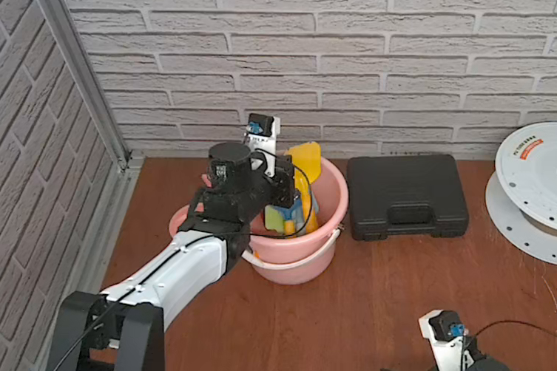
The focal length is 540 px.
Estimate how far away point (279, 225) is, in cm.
100.6
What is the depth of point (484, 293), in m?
1.01
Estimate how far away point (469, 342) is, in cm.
74.1
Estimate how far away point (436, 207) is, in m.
1.06
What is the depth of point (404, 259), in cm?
106.0
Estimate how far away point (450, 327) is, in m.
0.66
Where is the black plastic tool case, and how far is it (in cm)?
(413, 193), 110.2 cm
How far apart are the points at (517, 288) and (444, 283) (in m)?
0.14
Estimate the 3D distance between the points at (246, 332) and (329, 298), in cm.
16.2
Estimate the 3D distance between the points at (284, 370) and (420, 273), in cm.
31.7
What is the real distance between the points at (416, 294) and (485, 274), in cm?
14.4
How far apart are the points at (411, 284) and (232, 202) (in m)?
0.44
